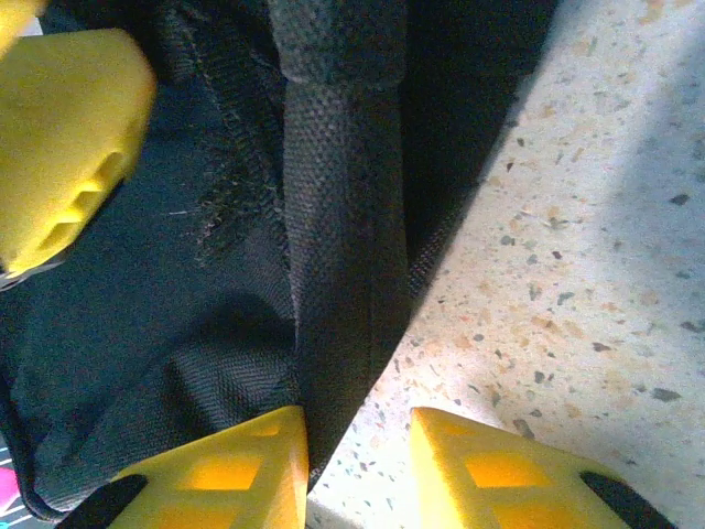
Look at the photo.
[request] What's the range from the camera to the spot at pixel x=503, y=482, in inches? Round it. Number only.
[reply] 3
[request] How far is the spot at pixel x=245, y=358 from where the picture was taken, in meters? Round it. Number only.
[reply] 0.13
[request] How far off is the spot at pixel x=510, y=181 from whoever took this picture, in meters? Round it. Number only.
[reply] 0.09
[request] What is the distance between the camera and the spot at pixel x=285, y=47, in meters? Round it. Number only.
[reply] 0.06
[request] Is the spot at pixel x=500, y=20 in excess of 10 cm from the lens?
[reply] Nope
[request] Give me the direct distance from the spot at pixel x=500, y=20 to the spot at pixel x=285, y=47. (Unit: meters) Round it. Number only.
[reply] 0.04
